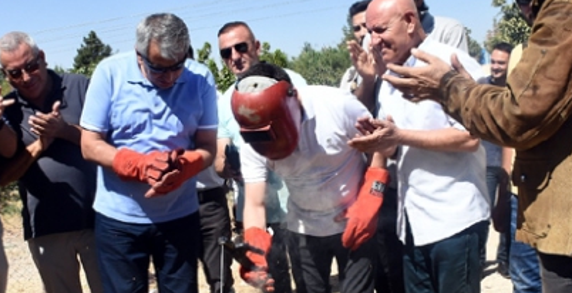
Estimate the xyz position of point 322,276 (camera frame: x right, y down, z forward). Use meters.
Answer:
(0.19, 0.69, 3.85)

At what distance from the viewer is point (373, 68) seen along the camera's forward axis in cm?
392

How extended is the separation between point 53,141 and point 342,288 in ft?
6.04

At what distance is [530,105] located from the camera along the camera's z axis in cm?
215

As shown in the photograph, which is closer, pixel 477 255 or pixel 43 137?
pixel 477 255

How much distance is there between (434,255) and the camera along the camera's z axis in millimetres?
3380

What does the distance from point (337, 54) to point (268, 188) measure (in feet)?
206

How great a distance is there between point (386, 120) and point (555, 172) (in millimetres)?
1225

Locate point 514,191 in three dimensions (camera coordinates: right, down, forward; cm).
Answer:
(126, 25, 404)

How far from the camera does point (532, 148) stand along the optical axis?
2.36 meters

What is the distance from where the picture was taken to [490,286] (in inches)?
243

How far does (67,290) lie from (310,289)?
4.82 ft

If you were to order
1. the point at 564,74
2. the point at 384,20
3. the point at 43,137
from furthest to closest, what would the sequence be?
the point at 43,137 > the point at 384,20 > the point at 564,74

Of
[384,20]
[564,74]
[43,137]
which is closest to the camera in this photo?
[564,74]

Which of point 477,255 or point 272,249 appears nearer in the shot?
point 477,255

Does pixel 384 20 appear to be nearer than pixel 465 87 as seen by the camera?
No

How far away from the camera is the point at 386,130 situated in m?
3.26

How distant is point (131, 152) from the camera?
359 centimetres

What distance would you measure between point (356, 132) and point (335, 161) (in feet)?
0.59

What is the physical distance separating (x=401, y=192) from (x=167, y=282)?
132 cm

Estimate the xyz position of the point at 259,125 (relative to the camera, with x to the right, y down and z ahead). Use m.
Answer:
(-0.12, -0.09, 3.28)

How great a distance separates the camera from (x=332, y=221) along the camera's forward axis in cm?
373

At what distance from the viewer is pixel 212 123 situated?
3957 millimetres
